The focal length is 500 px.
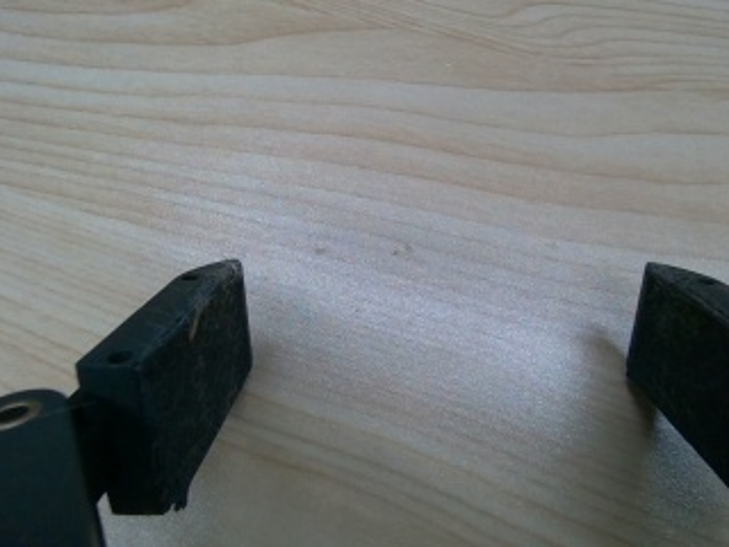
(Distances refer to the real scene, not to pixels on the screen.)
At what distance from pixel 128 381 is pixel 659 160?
5.12 inches

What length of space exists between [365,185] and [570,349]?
0.06 meters

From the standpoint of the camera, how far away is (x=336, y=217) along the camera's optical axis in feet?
0.40

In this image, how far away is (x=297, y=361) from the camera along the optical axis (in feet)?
0.35

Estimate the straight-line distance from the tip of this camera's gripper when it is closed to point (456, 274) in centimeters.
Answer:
0.8

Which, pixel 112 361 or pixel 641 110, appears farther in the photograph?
pixel 641 110

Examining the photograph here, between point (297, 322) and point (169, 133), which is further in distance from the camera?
point (169, 133)

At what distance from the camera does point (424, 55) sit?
0.14 m

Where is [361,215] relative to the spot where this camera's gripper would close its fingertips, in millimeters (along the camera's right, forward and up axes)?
(-18, 10, 21)

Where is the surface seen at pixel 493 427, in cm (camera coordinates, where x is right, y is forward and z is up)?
(2.6, 10.0, -3.1)

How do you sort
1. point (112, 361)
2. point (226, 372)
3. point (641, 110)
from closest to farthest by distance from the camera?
1. point (112, 361)
2. point (226, 372)
3. point (641, 110)

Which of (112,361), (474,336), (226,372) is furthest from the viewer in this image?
(474,336)

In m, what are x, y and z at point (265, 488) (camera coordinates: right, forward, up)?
(-0.019, 0.098, -0.042)

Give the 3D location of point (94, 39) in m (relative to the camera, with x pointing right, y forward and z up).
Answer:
(-0.079, 0.150, 0.068)

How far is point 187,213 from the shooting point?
124 millimetres

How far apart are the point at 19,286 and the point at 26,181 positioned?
29 mm

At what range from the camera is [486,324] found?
10.9 centimetres

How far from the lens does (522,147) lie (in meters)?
0.13

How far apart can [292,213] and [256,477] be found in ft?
0.20

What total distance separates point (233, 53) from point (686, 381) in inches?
5.49

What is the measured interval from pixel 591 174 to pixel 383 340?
2.71 inches

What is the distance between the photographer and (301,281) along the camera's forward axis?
116 mm

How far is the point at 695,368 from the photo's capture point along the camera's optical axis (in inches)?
2.86

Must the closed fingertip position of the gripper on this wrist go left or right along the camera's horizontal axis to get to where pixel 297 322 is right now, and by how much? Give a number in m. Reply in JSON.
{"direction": "left", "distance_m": 0.032}

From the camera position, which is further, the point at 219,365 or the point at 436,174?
the point at 436,174

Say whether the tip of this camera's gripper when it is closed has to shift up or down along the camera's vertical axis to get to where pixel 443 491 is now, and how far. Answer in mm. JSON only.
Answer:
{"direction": "down", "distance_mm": 36}

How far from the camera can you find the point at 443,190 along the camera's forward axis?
4.86 inches
